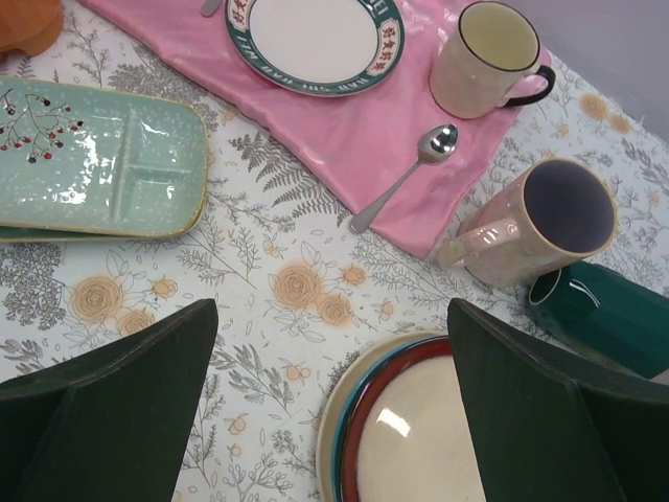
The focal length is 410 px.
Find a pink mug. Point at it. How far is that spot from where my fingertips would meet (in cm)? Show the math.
Where the fingertips would meet: pixel (331, 308), depth ≈ 14.9 cm
Pink mug: pixel (551, 220), depth ≈ 33.3 cm
Ahead = object depth - fingertip depth = 33.3 - 14.9 = 18.4 cm
Right of the fingertips ≈ 17.8 cm
Down from the fingertips ≈ -4.8 cm
Straight-line distance = sqrt(ahead^2 + right^2 + down^2) = sqrt(18.4^2 + 17.8^2 + (-4.8)^2) = 26.0 cm
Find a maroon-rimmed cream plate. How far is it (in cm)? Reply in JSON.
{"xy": [408, 441], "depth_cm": 32.0}
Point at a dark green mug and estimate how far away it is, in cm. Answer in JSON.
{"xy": [612, 319], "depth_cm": 35.1}
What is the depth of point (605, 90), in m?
0.538
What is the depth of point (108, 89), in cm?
36.6
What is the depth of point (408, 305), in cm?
39.7
